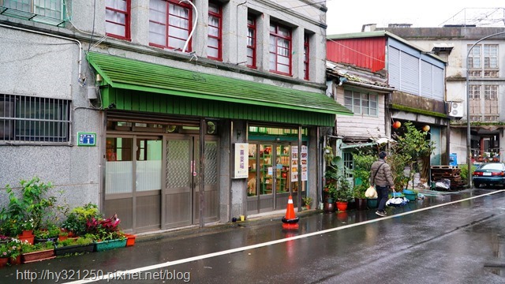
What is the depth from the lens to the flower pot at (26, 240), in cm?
803.9
